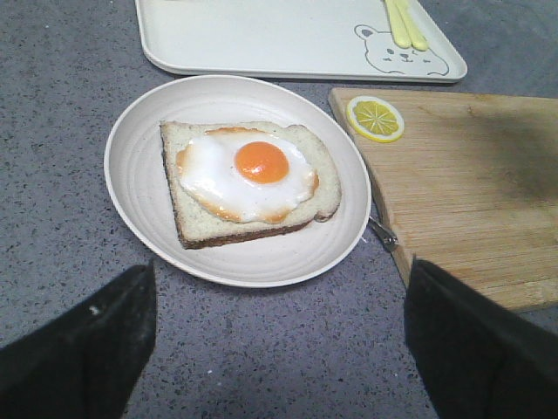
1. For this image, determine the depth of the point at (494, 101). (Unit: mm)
490 millimeters
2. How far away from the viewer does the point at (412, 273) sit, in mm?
102 millimeters
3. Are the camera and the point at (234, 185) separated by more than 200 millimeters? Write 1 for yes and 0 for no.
1
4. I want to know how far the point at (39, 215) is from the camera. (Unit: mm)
282 millimeters
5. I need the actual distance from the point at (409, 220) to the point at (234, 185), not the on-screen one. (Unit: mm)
148 millimeters
